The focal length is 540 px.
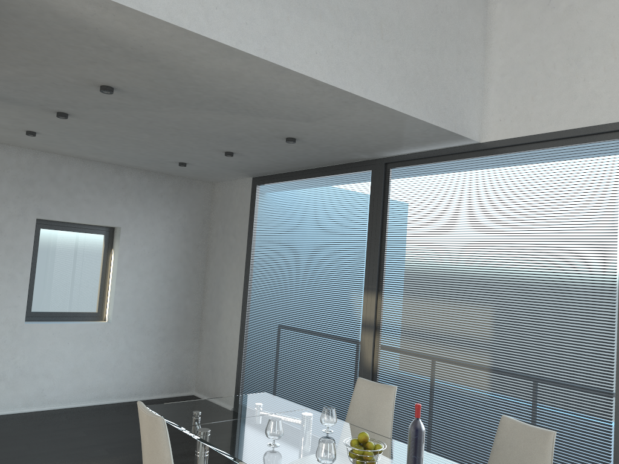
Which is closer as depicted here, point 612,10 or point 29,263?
point 612,10

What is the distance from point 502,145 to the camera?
388 cm

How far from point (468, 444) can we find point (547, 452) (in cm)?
134

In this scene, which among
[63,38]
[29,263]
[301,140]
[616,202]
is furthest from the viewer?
[29,263]

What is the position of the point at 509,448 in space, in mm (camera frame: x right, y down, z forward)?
(1015, 1101, 2724)

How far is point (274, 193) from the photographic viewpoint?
5.96 metres

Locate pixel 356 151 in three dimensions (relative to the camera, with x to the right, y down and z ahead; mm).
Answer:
(408, -688, 4607)

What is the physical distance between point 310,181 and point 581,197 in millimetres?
2707

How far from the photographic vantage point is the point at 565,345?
3404 mm

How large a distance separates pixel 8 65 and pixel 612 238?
3.71 m

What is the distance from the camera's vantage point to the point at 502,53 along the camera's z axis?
396cm

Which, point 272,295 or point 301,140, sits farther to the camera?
point 272,295

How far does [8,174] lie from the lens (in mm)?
5434

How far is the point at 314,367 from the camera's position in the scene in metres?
5.14

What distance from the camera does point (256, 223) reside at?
6160 millimetres

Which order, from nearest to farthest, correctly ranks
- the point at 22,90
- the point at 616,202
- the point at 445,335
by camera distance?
the point at 616,202, the point at 22,90, the point at 445,335

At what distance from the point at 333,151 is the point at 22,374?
3.92 meters

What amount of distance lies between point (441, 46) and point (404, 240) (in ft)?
5.17

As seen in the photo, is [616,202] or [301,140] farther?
[301,140]

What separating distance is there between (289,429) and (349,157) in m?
2.57

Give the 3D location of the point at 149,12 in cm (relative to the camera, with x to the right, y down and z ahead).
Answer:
(-70, -95, 232)

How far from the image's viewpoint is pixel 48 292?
5.86 m

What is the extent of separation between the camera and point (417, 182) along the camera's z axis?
4466 millimetres
